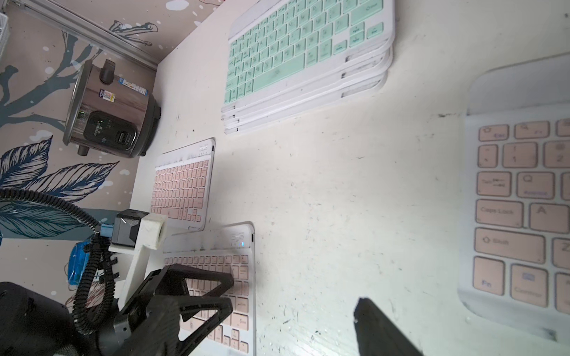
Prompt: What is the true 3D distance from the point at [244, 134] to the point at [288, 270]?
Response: ~7.6in

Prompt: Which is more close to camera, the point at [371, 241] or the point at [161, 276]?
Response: the point at [371, 241]

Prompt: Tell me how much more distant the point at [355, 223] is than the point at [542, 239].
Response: ~3.0in

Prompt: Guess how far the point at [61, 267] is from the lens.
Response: ~22.9in

